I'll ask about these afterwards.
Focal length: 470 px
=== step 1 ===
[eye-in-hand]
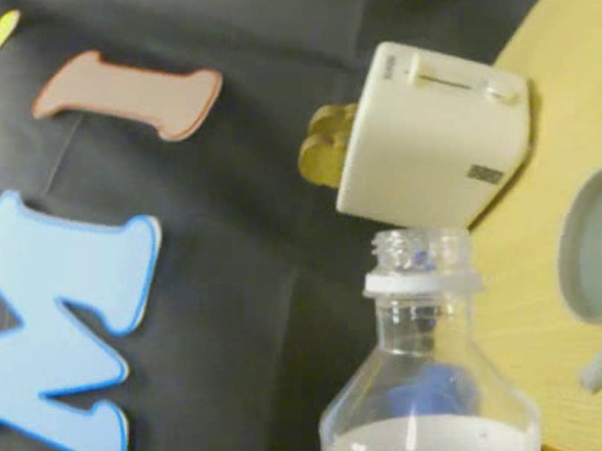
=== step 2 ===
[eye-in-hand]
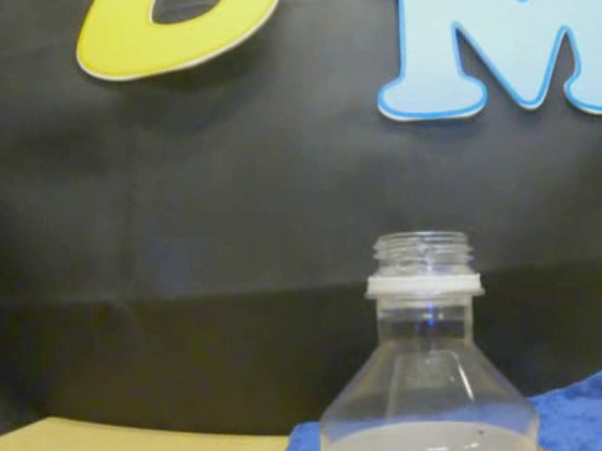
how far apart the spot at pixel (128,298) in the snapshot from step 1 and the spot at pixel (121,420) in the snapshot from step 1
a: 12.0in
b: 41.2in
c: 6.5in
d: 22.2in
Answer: c
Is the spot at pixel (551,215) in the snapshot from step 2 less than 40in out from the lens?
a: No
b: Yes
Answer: b
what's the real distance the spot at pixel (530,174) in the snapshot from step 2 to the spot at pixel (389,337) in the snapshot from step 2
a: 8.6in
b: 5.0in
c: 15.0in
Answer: c
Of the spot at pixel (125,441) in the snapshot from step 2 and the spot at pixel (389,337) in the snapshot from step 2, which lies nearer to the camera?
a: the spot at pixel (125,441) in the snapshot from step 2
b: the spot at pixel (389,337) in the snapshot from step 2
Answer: b
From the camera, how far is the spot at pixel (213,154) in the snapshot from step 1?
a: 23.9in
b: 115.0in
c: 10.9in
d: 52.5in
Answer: a
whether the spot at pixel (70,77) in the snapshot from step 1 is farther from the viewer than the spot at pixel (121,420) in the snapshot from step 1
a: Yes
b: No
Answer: a
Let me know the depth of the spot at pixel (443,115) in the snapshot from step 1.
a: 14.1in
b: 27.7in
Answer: a
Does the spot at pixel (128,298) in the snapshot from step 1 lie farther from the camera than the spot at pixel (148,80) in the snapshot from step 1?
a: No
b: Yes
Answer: a
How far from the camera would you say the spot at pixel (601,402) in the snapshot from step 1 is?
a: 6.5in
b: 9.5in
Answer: a
